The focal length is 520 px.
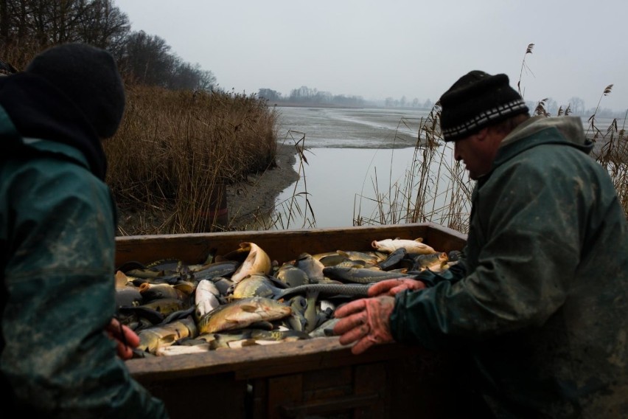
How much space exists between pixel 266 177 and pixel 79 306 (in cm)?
1135

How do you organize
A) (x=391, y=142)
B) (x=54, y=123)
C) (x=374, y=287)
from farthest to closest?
(x=391, y=142) > (x=374, y=287) > (x=54, y=123)

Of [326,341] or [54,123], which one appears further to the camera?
[326,341]

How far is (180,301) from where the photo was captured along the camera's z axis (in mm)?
3373

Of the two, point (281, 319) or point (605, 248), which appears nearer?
point (605, 248)

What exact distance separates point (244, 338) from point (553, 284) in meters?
1.56

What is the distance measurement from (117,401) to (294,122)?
32554mm

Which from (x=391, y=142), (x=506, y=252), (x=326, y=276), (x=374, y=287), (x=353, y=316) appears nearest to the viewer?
(x=506, y=252)

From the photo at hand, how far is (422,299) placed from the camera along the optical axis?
2.06 m

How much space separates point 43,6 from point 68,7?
1.06m

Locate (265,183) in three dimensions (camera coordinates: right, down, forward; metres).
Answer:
(-1.13, -0.61, 12.17)

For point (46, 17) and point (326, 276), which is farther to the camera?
point (46, 17)

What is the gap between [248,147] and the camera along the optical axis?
11703 millimetres

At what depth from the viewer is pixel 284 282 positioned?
11.9 ft

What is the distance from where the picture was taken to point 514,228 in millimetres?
1856

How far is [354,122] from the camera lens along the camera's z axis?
4188cm

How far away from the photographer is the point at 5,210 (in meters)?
1.31

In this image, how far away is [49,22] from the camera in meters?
16.9

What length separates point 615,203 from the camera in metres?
1.99

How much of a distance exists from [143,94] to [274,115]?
4.21 m

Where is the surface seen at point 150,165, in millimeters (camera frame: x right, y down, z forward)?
(-2541, -683, 8094)

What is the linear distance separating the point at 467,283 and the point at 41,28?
18089 millimetres

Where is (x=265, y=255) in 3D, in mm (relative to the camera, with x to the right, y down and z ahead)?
(-365, 348, 3932)
